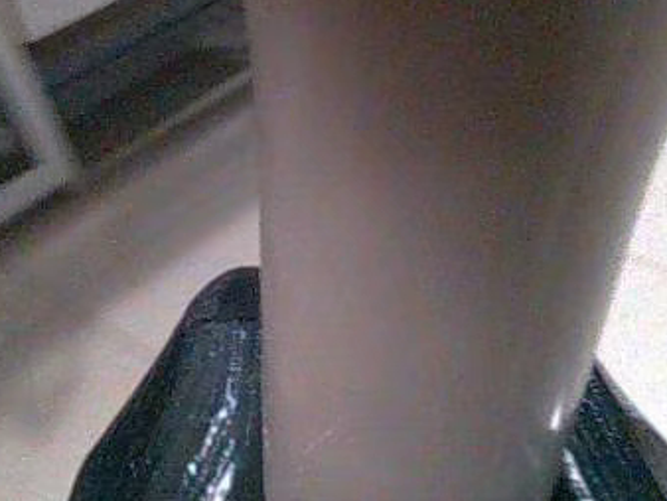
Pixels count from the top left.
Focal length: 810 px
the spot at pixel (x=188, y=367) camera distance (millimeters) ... 65
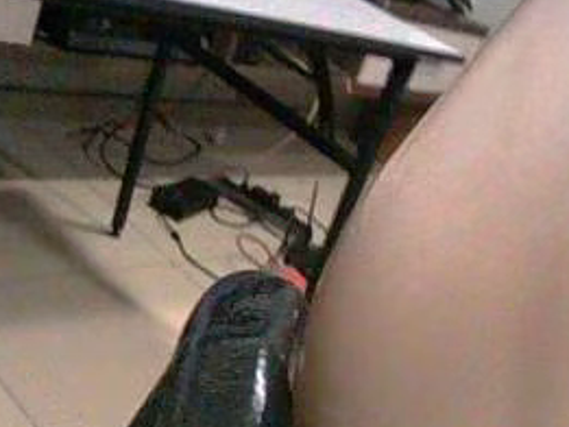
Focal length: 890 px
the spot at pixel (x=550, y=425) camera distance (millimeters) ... 61
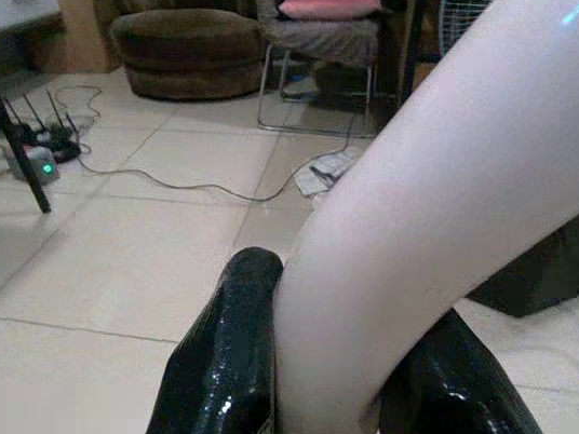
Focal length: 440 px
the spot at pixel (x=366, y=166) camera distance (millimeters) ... 62
